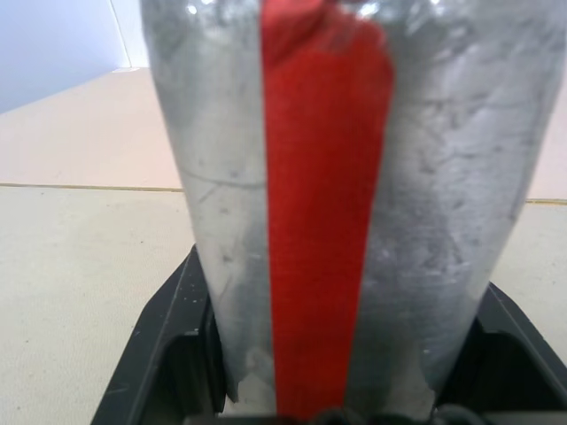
Input: what is distance between the spot at pixel (180, 319) and the spot at pixel (526, 332)
Answer in m. A rough figure will do. Just the number.
Output: 0.06
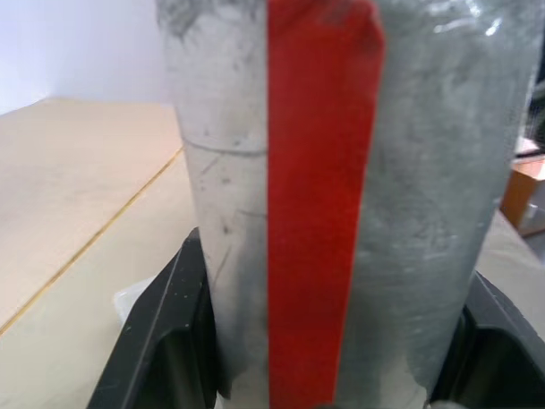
Input: what is distance between the spot at pixel (251, 391) and the spot at pixel (498, 335)
Answer in m. A rough figure will do. Just the number.
Output: 0.04
